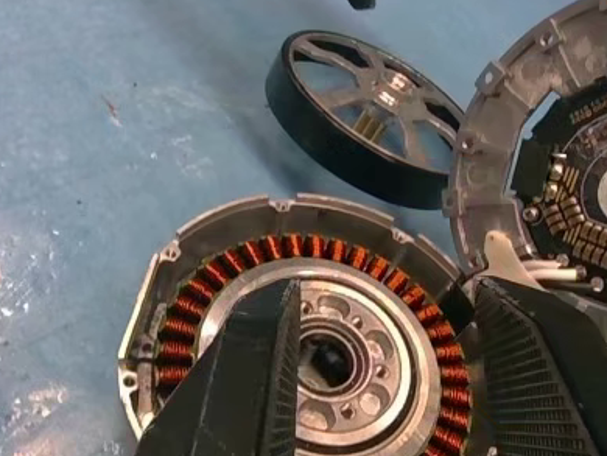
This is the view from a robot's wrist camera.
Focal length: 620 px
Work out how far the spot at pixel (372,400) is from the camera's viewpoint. Approximately 5.8 inches.
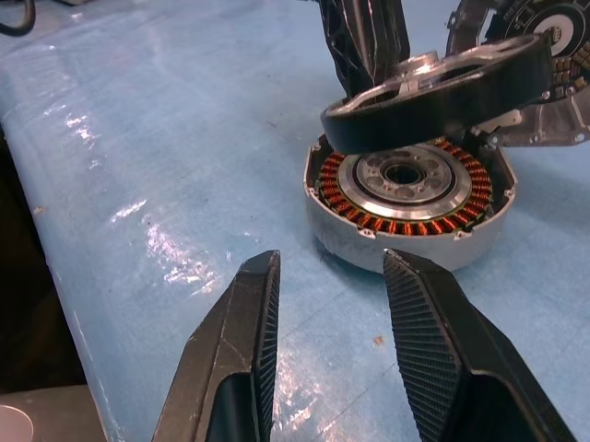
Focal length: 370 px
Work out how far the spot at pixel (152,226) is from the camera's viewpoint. Approximately 8.2 inches.
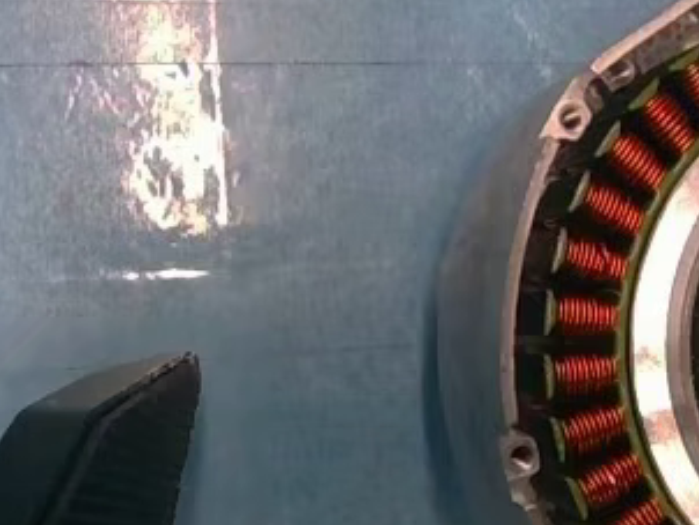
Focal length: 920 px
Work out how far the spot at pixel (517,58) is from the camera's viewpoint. Approximately 5.2 inches.
